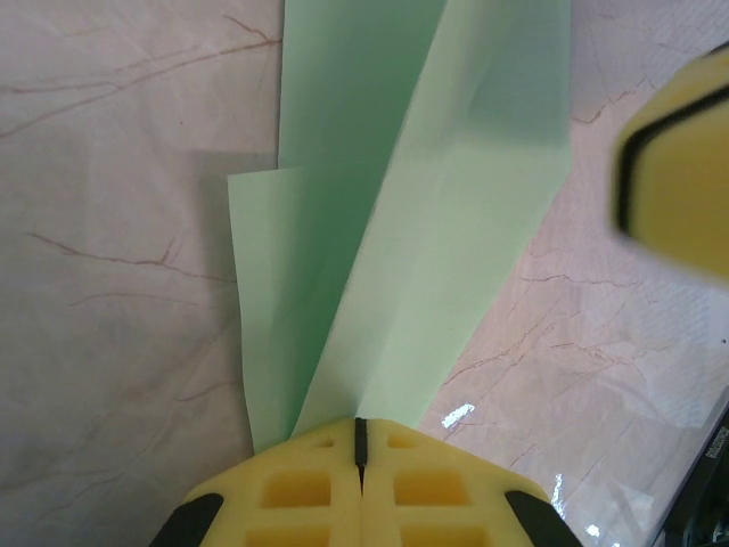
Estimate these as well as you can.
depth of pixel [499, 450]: 0.14 meters
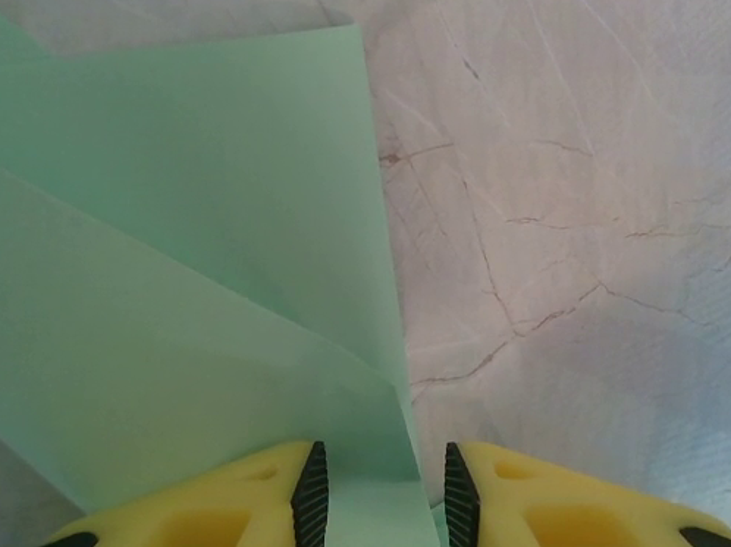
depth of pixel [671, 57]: 0.15 meters
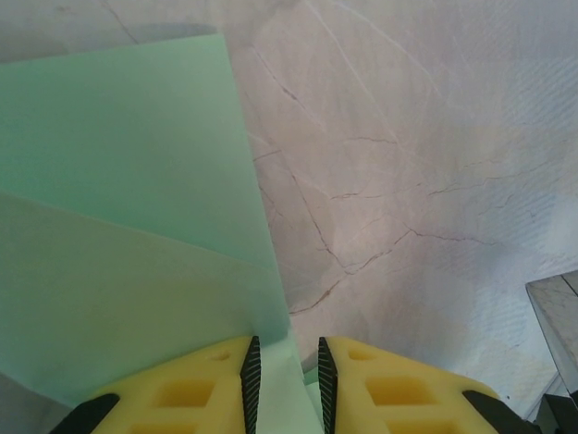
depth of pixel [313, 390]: 0.12 meters
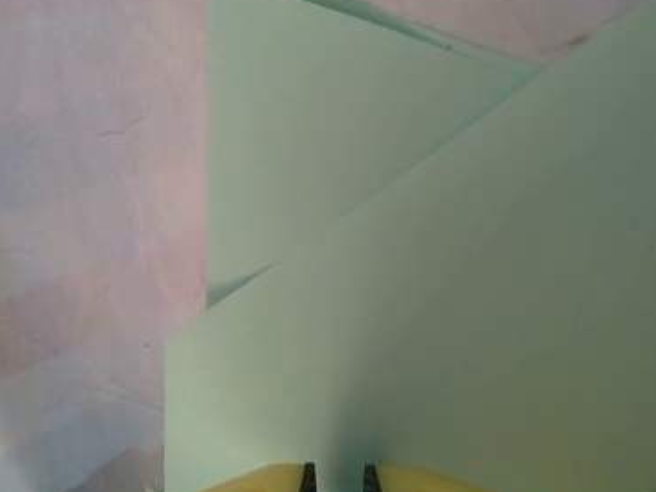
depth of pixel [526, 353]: 0.07 meters
